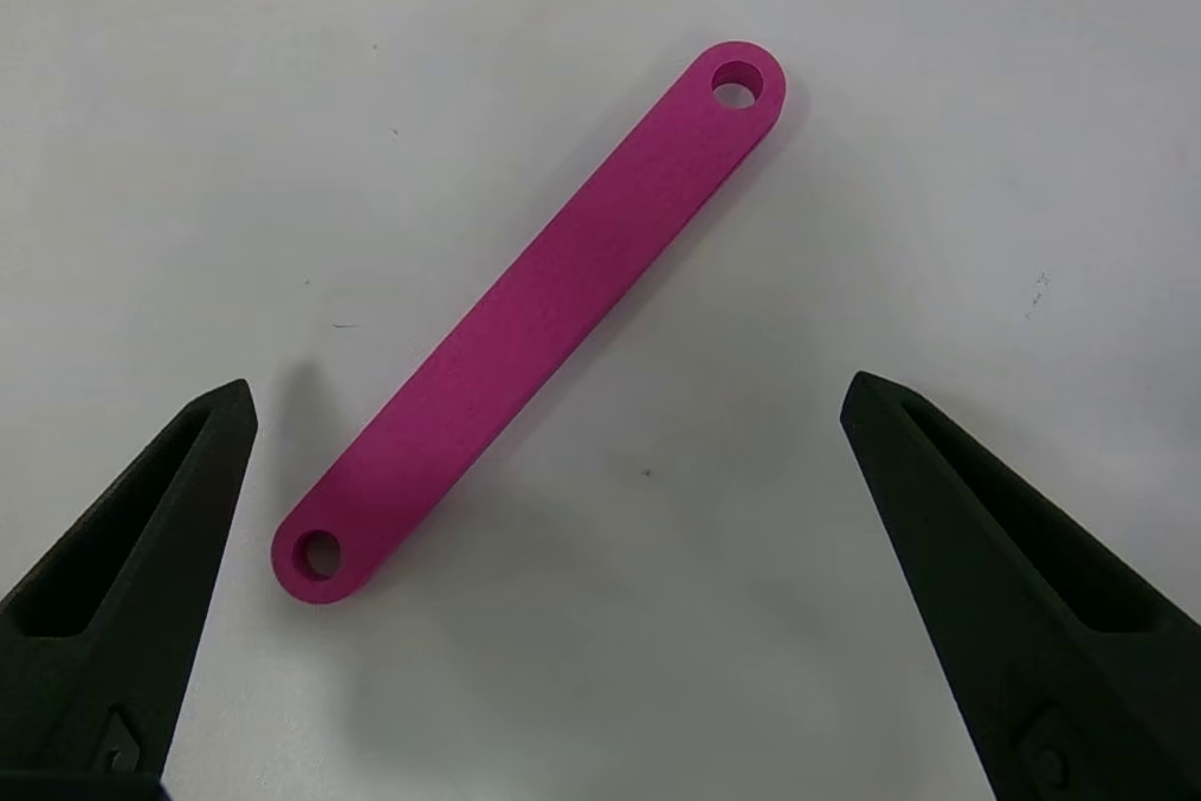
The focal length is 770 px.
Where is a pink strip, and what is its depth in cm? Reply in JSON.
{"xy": [618, 223], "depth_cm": 13.6}
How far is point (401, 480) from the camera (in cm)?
13.3
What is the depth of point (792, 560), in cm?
13.4
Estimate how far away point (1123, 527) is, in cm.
13.0
